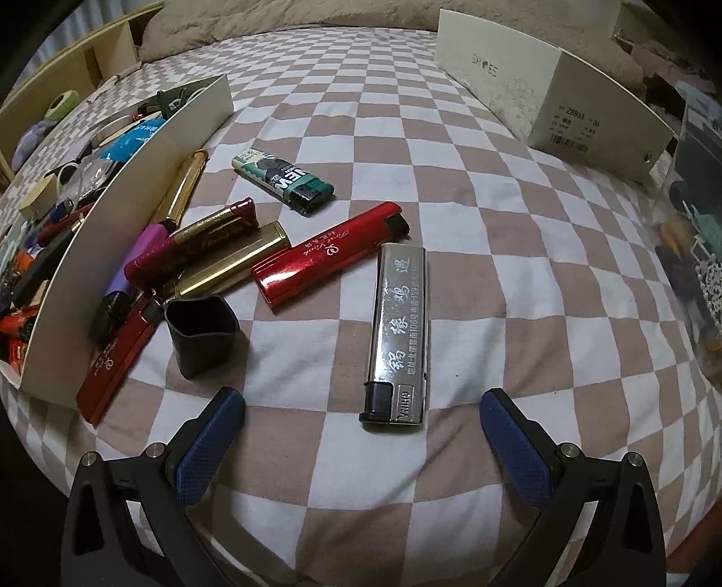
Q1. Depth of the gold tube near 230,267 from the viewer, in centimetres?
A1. 12.0 centimetres.

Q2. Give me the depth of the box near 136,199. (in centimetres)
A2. 12.7 centimetres.

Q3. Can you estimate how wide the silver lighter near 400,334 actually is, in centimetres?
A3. 2.1 centimetres.

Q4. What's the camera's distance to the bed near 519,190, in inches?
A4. 6.4 inches.

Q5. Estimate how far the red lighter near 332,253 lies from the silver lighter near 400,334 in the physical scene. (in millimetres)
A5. 48 millimetres.

